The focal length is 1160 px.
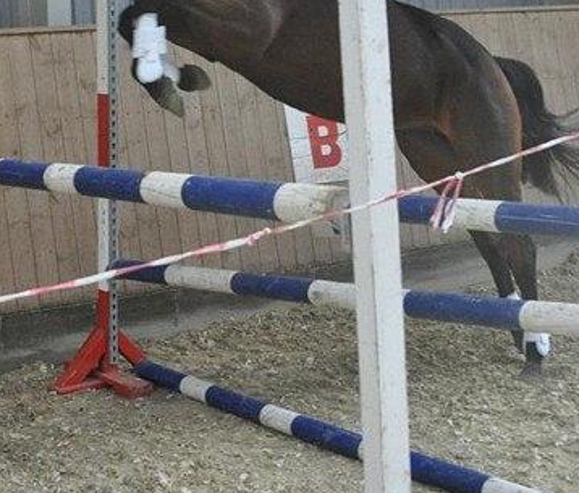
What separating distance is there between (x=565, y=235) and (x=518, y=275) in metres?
2.28

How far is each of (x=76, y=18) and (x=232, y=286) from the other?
7.17 feet

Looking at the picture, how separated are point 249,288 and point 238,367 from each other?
1.06 meters

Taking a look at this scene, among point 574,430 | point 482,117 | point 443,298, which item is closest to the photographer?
point 443,298

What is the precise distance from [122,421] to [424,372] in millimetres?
1135

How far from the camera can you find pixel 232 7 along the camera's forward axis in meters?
3.28

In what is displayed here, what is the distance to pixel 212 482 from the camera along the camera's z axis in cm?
291

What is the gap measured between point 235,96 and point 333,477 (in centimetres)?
249

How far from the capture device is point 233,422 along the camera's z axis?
3.48m

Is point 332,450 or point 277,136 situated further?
point 277,136

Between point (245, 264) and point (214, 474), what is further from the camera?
point (245, 264)

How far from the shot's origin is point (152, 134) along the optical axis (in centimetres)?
487

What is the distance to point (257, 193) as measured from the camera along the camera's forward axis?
6.50 ft

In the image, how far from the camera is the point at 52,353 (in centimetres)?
463

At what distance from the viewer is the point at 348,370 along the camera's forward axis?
4269 millimetres

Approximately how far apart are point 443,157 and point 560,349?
2.79ft

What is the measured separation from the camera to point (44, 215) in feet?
15.2

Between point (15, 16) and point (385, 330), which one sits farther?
point (15, 16)

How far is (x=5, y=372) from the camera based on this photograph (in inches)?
178

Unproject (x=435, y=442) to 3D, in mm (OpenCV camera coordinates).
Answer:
(406, 546, 3347)

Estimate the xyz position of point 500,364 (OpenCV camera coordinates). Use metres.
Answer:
(0.74, 0.42, 4.25)

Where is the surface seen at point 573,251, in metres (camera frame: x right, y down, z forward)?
(1.43, 0.02, 6.05)

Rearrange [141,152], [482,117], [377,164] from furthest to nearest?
[141,152] → [482,117] → [377,164]
